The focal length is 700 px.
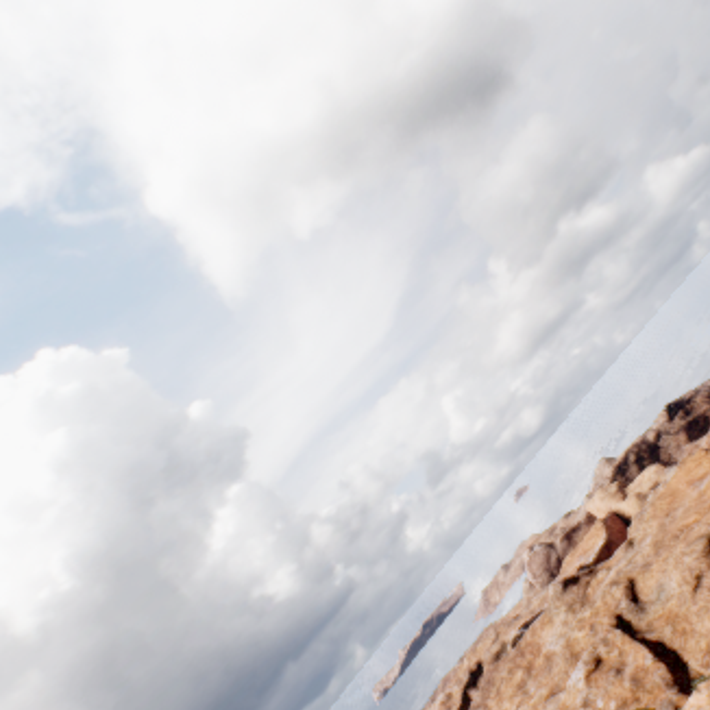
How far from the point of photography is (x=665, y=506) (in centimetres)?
5468

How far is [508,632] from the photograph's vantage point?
73.7m

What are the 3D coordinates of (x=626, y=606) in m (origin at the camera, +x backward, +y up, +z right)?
(-45.23, -17.69, 19.14)

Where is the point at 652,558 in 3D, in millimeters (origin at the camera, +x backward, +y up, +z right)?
(-48736, -15481, 22610)

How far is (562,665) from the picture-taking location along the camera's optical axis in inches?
1934

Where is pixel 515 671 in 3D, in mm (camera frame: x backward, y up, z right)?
(-61614, -29770, 15295)

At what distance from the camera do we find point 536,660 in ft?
196

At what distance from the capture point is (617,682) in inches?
1514

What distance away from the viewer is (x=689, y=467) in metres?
56.2

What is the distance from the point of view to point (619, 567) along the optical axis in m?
54.8

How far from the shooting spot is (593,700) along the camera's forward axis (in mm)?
39940

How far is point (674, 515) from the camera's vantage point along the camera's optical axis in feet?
173
